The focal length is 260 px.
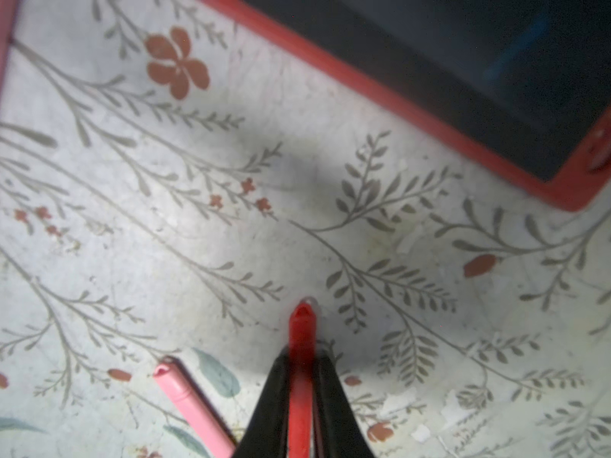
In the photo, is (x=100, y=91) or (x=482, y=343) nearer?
(x=100, y=91)

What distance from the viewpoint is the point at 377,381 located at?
10.0 centimetres

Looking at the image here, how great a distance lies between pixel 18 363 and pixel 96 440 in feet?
0.141

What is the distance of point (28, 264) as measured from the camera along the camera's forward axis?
7.7 centimetres

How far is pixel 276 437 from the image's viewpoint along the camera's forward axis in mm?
63

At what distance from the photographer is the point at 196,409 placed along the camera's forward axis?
97mm

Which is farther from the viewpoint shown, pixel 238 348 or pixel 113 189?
pixel 238 348

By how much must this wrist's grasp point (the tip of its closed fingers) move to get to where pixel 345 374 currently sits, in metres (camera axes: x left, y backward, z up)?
(-0.014, -0.002, -0.002)

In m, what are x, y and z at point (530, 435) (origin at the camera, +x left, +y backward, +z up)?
(-0.101, -0.116, -0.086)

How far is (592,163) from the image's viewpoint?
6.9cm

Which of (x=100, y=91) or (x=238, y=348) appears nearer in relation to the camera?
(x=100, y=91)

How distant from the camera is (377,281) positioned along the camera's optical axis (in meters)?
0.084

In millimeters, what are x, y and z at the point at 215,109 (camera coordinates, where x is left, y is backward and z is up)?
(22, -64, 28)

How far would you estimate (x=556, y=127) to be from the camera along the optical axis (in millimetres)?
65

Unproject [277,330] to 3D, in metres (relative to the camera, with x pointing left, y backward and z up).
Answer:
(0.010, -0.090, -0.033)

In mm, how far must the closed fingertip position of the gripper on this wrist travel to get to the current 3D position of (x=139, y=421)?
70

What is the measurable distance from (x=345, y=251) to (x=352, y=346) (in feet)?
0.120

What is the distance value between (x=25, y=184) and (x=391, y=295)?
110 millimetres

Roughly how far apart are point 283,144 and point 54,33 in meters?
0.055

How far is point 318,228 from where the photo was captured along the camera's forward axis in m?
0.076

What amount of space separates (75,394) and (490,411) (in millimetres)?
165

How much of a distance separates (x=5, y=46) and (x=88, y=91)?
1.7cm

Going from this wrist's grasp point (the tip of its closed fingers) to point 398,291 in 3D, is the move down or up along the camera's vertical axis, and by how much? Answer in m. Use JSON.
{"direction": "up", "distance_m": 0.030}

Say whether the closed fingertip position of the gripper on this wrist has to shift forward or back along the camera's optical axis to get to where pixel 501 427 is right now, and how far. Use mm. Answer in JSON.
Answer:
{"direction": "forward", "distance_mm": 18}

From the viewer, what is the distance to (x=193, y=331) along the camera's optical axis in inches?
3.47
